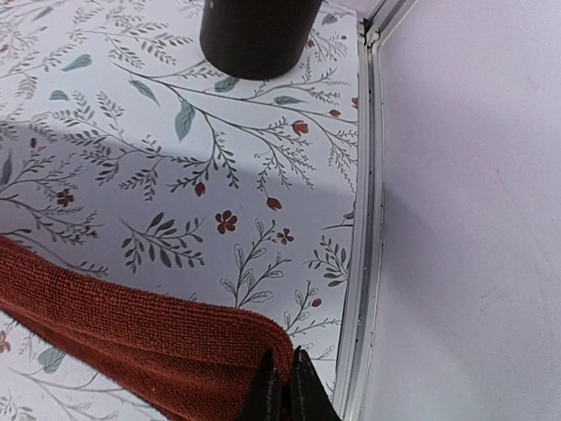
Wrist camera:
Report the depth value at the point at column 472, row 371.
14.7 cm.
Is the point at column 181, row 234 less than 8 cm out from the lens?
No.
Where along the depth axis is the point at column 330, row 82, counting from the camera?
27.9 cm.
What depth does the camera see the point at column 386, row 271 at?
26.9 cm.
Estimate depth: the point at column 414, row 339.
21.0 cm.
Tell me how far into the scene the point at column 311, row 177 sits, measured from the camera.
24.3 cm.
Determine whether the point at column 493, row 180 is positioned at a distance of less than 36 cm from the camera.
Yes.
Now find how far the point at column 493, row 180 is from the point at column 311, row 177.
14.2 cm.
